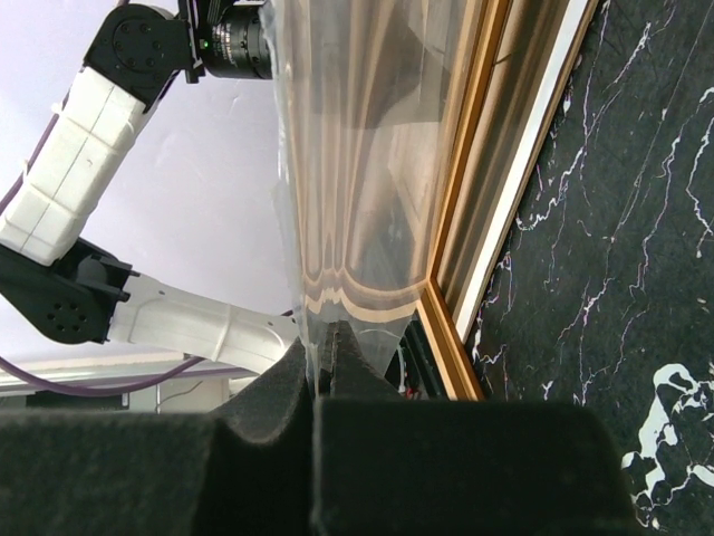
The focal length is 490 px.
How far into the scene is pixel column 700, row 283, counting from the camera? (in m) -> 0.184
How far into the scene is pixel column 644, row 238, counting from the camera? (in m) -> 0.211
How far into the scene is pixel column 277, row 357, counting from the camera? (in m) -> 0.532
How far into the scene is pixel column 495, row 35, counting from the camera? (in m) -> 0.321
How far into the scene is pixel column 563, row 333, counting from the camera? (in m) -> 0.272
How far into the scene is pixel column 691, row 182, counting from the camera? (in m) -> 0.186
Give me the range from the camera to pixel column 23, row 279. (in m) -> 0.422
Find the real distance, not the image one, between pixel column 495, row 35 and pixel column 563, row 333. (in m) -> 0.198
